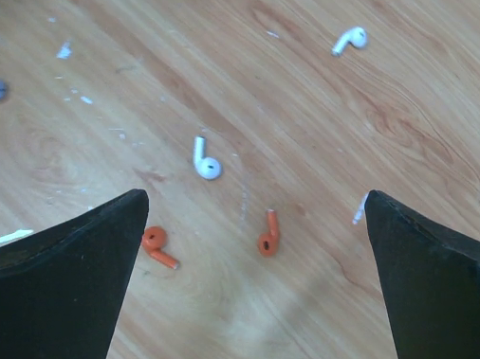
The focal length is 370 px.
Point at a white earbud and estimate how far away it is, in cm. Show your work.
Pixel: (355, 35)
Edge pixels: (335, 45), (366, 35)
Size in pixels = √((366 - 335)² + (45 - 35)²) = 33 px
Physical size ≈ 2.7 cm
Depth = focal length × physical size / size in pixels = 370 × 2.7 / 33 = 30.3 cm
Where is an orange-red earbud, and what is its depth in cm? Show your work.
Pixel: (155, 235)
Edge pixels: (149, 228), (166, 266)
Size in pixels = √((166 - 149)² + (266 - 228)²) = 42 px
Physical size ≈ 2.7 cm
Depth = focal length × physical size / size in pixels = 370 × 2.7 / 42 = 23.8 cm
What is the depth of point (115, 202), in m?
0.13
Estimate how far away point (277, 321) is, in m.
0.26
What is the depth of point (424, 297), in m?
0.10
